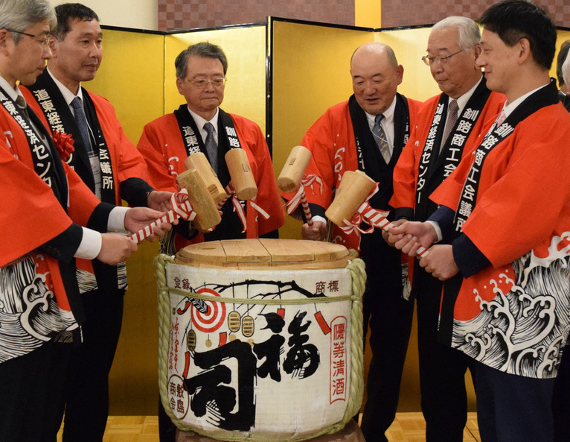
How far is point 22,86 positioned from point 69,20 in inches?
11.8

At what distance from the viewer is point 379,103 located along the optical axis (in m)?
2.68

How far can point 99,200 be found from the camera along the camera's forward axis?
6.81 feet

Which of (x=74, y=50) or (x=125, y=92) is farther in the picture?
(x=125, y=92)

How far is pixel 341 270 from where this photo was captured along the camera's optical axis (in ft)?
5.70

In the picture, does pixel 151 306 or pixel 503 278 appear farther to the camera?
pixel 151 306

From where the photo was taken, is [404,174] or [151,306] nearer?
[404,174]

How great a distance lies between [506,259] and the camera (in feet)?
5.34

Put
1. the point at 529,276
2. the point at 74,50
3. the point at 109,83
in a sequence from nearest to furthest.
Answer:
the point at 529,276 < the point at 74,50 < the point at 109,83

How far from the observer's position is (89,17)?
7.57 feet

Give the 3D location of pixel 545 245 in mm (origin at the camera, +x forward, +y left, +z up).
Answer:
(1637, -655, -62)

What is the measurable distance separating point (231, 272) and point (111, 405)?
1900mm

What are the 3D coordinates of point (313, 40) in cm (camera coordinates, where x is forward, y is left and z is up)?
(320, -14, 90)

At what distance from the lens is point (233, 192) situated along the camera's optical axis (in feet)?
7.09

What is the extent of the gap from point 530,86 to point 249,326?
0.98 meters

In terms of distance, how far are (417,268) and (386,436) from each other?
1051 millimetres

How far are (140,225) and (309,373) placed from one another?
73 centimetres

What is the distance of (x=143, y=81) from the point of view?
3182mm

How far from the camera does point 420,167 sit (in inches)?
90.5

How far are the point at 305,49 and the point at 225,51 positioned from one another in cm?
40

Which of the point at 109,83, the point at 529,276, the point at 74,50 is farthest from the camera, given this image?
the point at 109,83

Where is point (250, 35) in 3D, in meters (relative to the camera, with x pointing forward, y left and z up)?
(3.16, 0.17, 0.91)

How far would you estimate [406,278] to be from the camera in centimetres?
238
